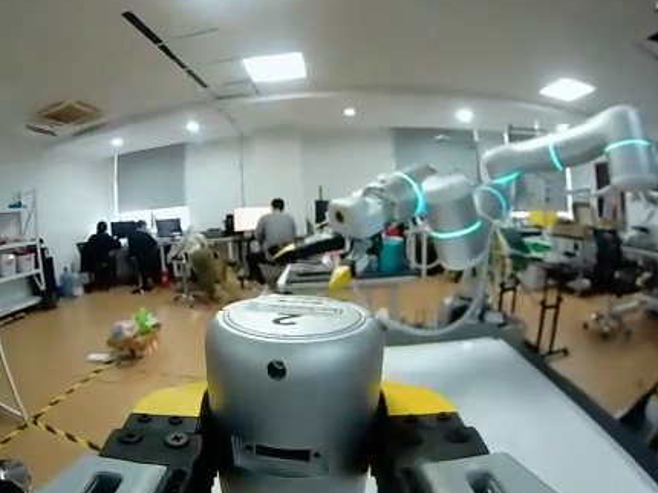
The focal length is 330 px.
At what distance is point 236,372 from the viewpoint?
0.236 ft

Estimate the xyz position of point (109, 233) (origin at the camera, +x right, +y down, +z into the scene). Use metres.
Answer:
(-3.785, -0.227, 4.686)

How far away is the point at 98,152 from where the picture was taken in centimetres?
448.5

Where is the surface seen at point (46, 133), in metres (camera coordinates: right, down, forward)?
(-3.981, -1.636, 3.095)

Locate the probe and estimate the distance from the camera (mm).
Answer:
(293, 420), 69 mm

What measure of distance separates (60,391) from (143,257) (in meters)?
3.358

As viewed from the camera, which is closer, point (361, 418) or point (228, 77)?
point (361, 418)

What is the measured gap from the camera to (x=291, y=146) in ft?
16.118

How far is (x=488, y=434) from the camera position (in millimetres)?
379

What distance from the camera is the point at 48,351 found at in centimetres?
201.6

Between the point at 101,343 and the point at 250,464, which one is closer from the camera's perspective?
the point at 250,464

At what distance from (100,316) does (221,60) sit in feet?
10.566

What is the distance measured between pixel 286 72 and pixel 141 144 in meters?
3.120

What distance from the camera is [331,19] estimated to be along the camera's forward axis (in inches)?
84.76

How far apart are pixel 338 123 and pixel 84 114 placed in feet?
12.383

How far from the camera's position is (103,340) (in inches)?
96.68

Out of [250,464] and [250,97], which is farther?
[250,97]

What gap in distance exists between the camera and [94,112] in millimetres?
3096
